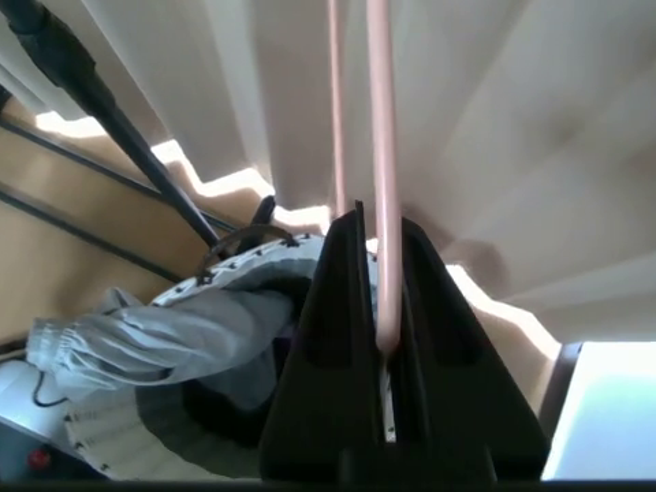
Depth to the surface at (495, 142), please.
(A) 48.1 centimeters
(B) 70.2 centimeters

(A) 48.1 centimeters

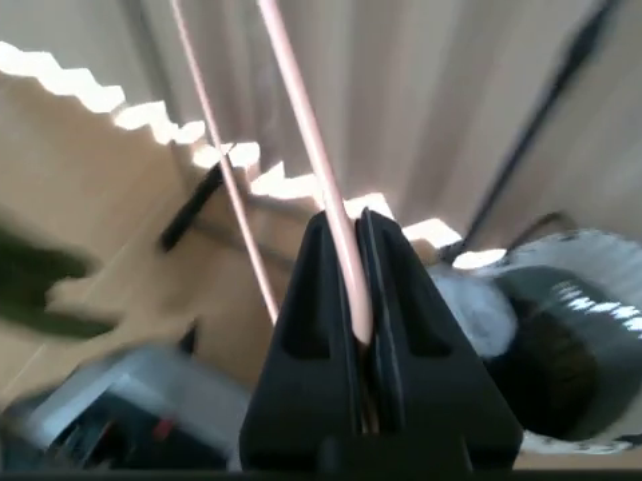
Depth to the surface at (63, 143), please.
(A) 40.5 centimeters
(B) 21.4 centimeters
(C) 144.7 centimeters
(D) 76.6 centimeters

(C) 144.7 centimeters

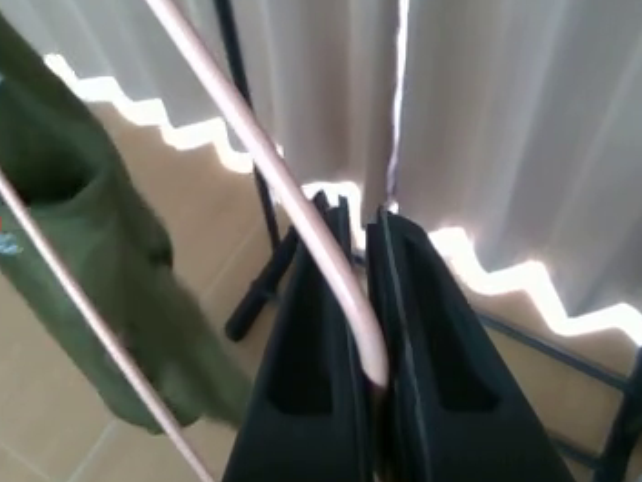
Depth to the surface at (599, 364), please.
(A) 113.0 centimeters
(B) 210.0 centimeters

(A) 113.0 centimeters

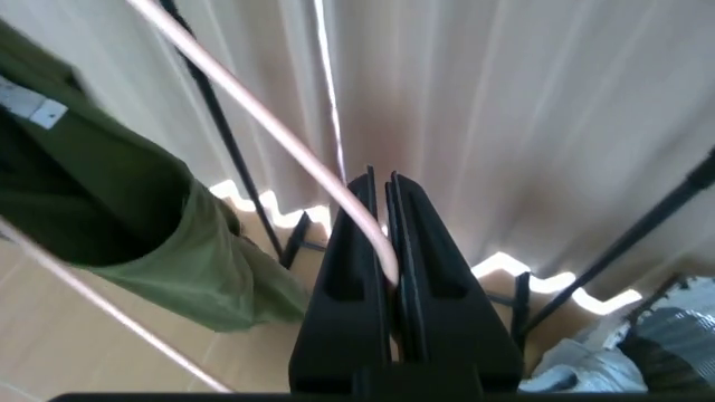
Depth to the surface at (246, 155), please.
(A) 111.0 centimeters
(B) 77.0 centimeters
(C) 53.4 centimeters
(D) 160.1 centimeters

(A) 111.0 centimeters

